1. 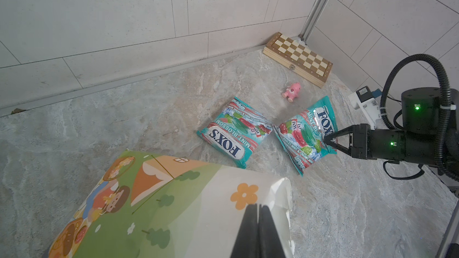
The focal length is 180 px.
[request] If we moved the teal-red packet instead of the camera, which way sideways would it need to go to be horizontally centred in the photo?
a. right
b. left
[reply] b.
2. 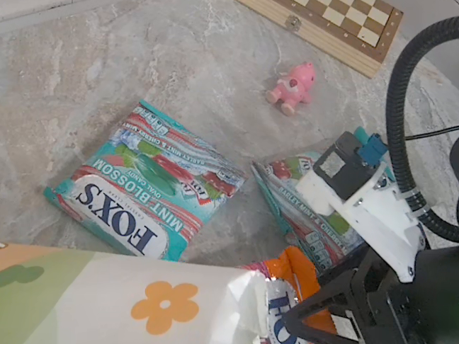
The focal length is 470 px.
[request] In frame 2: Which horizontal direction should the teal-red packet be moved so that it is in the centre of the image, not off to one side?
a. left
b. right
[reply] b.
